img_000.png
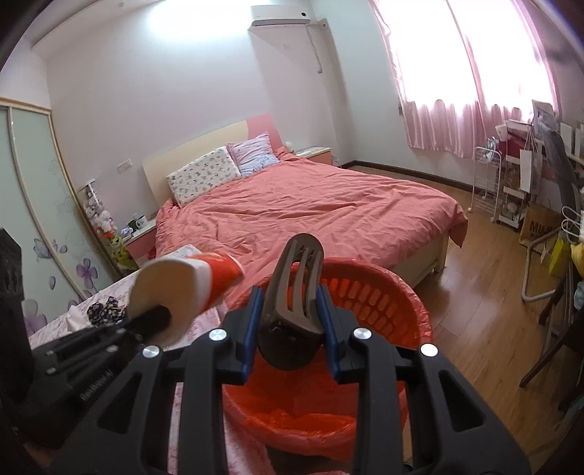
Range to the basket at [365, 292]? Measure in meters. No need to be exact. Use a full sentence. The basket at [365, 292] appears at a camera distance of 0.34 m.
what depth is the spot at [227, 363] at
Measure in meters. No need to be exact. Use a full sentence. The distance from the camera to the spot at [227, 363] is 0.06 m.
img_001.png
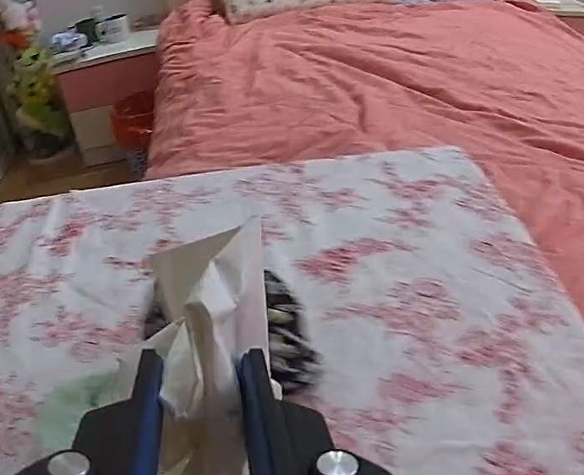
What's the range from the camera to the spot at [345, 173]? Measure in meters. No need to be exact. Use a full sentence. In camera coordinates, the spot at [345, 173] has a depth of 0.40 m.
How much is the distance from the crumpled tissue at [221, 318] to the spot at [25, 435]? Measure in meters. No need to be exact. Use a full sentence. The estimated distance from the spot at [25, 435] to the crumpled tissue at [221, 318] is 0.17 m.
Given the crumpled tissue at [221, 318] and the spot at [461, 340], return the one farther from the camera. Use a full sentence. Between the crumpled tissue at [221, 318] and the spot at [461, 340], the object deeper in the scene is the spot at [461, 340].
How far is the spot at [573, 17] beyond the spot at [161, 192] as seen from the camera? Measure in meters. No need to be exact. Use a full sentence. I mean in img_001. Depth-wise, the spot at [573, 17] exceeds the spot at [161, 192] by 1.56 m.
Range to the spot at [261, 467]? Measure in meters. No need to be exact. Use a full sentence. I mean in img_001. The z-distance from the camera to the spot at [261, 467] is 0.08 m.
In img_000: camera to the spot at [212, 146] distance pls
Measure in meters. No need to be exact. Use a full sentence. In camera coordinates, the spot at [212, 146] has a depth of 2.08 m.
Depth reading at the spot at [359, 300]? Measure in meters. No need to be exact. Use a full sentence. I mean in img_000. Measured from the camera, the spot at [359, 300] is 0.36 m away.
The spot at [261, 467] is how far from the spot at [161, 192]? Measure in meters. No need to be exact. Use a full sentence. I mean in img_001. The Euclidean distance from the spot at [161, 192] to the spot at [261, 467] measures 0.34 m.
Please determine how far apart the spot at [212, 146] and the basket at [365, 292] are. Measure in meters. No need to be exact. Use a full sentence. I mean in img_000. Measured point to point, the spot at [212, 146] and the basket at [365, 292] are 2.23 m apart.
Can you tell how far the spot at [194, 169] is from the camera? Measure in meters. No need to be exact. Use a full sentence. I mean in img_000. Along the camera's viewing axis, the spot at [194, 169] is 1.96 m out.
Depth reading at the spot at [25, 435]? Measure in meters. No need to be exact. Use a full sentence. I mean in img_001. The spot at [25, 435] lies at roughly 0.22 m from the camera.
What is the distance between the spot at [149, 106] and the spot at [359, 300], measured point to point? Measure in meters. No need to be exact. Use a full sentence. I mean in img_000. The distance from the spot at [149, 106] to the spot at [359, 300] is 2.52 m.
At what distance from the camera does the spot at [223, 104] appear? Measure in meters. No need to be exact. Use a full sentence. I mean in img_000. The spot at [223, 104] has a depth from the camera of 2.05 m.
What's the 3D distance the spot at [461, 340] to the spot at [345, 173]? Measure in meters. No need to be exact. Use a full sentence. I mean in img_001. The direct distance between the spot at [461, 340] and the spot at [345, 173] works out to 0.18 m.
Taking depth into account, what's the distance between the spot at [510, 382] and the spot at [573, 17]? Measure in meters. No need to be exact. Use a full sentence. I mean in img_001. Going straight from the spot at [510, 382] to the spot at [573, 17] covers 2.35 m.
